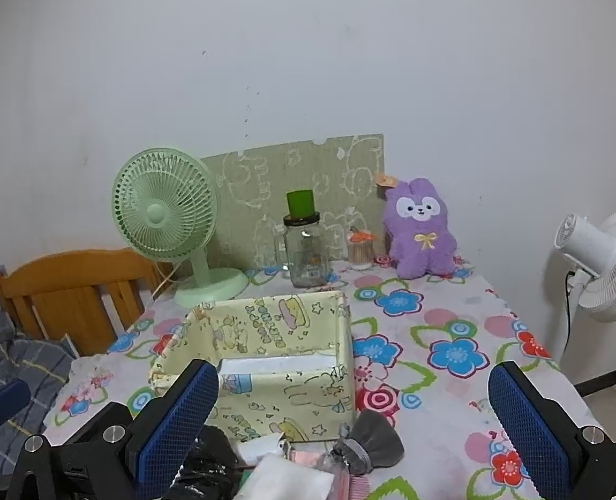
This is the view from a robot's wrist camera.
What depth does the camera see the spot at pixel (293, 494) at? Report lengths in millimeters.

194 millimeters.

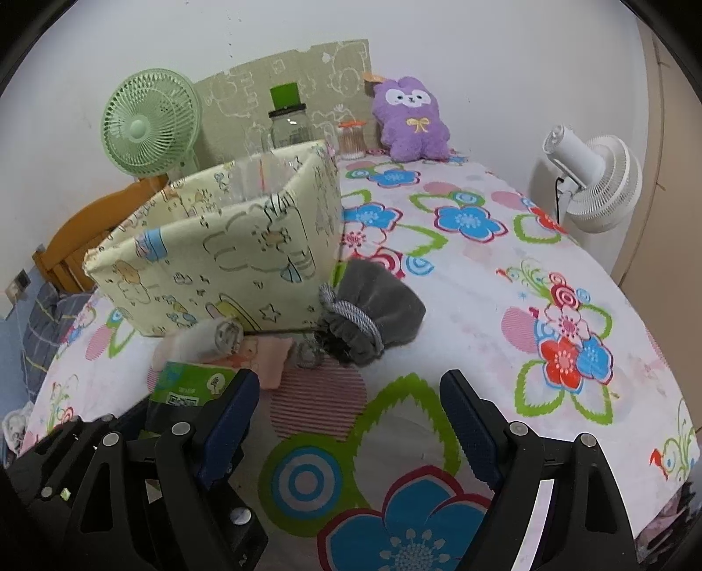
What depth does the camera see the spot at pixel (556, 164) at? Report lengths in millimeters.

452 millimeters.

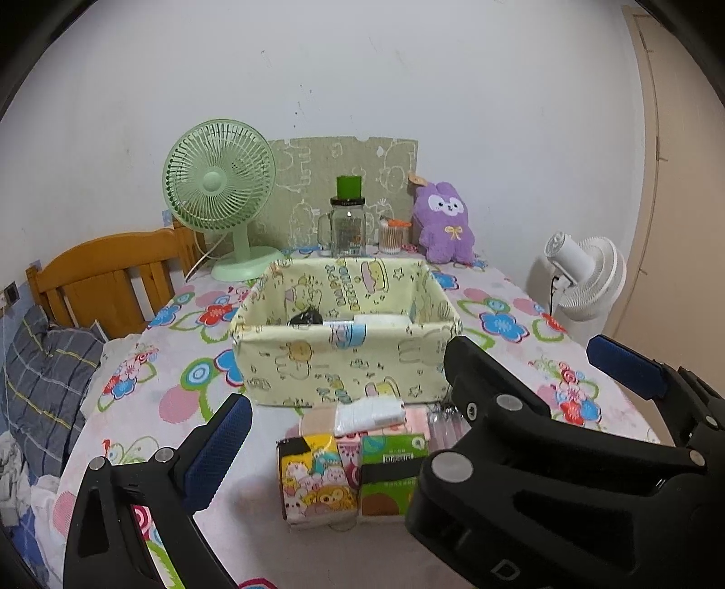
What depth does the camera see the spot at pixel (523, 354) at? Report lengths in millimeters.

334 millimeters.

